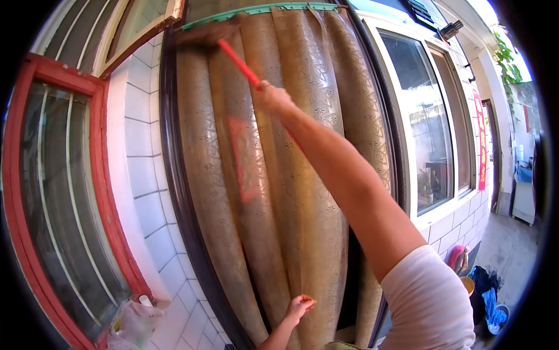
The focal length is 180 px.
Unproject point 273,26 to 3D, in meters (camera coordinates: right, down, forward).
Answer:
(0.005, -0.598, 0.530)

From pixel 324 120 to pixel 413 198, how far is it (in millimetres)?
531

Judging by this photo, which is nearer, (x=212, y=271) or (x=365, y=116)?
(x=365, y=116)

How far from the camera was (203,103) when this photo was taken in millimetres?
573

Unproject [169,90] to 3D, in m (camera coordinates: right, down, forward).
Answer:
(-0.410, -0.340, 0.571)

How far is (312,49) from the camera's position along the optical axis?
51.1 cm

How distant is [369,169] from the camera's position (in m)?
0.216

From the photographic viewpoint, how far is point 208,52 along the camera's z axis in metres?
0.539

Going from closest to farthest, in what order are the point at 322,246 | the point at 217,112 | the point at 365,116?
the point at 322,246 → the point at 365,116 → the point at 217,112

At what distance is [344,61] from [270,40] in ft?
0.948

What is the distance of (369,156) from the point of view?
568 mm

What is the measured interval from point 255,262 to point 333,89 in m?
0.671

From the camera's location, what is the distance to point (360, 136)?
0.572 m

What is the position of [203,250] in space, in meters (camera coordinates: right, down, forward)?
(-0.266, 0.286, 0.614)

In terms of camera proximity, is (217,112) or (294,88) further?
(217,112)

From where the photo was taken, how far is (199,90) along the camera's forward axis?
0.565m

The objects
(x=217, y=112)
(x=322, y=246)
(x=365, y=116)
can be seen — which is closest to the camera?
(x=322, y=246)

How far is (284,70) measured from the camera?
532 millimetres

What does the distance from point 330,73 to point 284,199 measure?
0.463 meters

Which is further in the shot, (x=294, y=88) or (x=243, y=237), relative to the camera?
(x=243, y=237)

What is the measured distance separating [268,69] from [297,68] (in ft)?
0.343

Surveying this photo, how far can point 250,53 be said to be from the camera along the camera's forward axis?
0.548 meters

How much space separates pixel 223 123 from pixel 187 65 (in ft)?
0.994
